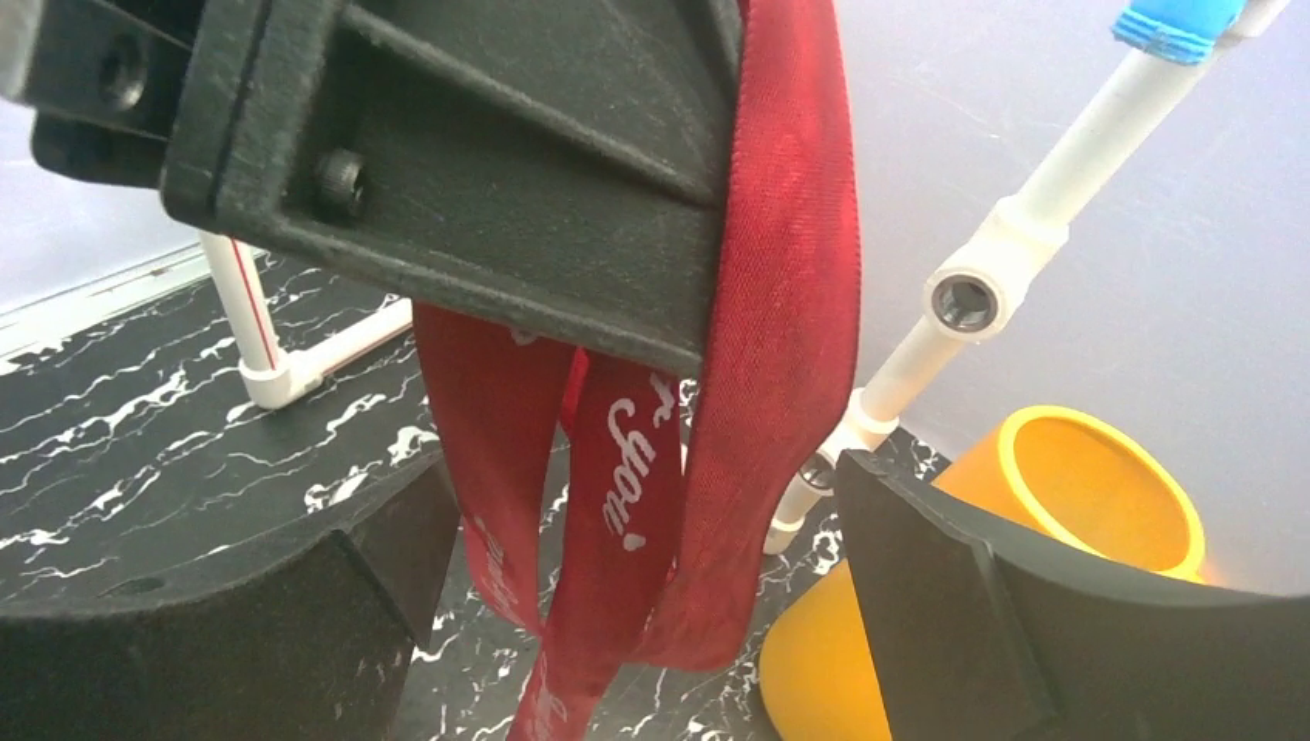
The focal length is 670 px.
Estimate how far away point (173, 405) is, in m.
0.51
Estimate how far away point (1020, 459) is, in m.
0.31
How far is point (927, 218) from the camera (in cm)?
54.4
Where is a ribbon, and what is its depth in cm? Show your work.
Position in the image: (649, 510)
Opposite edges: (430, 394), (854, 349)
Size in pixels = √((854 - 430)² + (394 - 349)²) = 426 px
Real size ≈ 6.4 cm
Distance from the camera = focal length × real size / size in pixels = 670 × 6.4 / 426 = 10.1 cm
